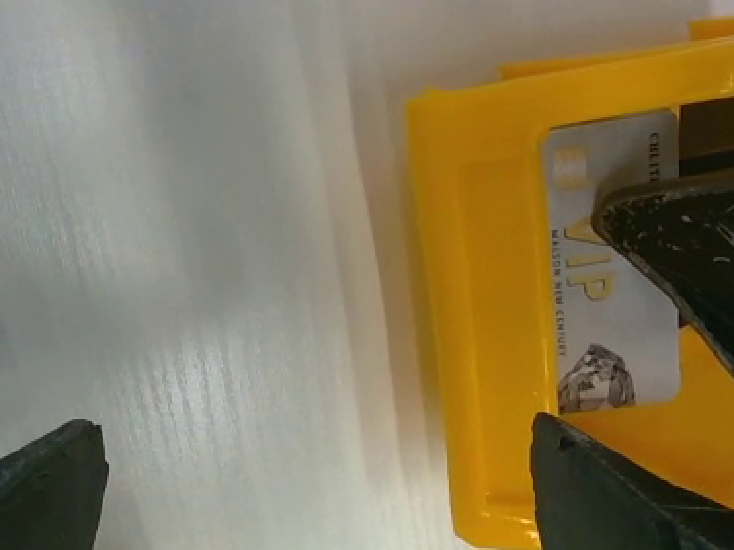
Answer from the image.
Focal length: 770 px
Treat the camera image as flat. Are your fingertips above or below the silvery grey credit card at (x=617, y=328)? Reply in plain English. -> In the camera image, the fingertips are below the silvery grey credit card at (x=617, y=328).
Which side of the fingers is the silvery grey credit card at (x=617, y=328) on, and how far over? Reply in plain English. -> About 84 mm to the right, I think.
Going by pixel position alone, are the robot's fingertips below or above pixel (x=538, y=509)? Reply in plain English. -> The robot's fingertips appear above pixel (x=538, y=509) in the 2D image.
